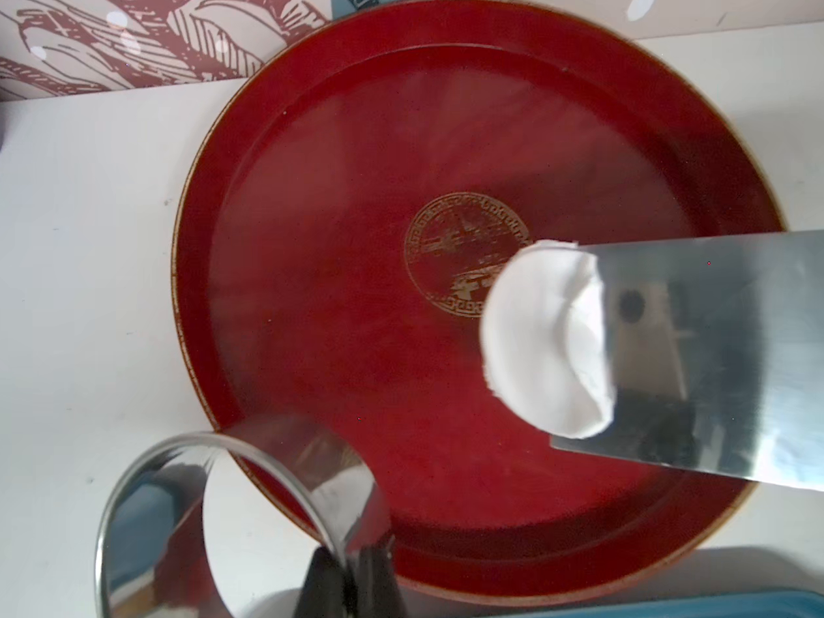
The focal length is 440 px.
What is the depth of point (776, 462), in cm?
13.5
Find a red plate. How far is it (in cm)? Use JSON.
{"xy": [451, 130], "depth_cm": 26.6}
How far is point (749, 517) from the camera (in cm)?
19.9
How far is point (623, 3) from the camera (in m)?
0.28
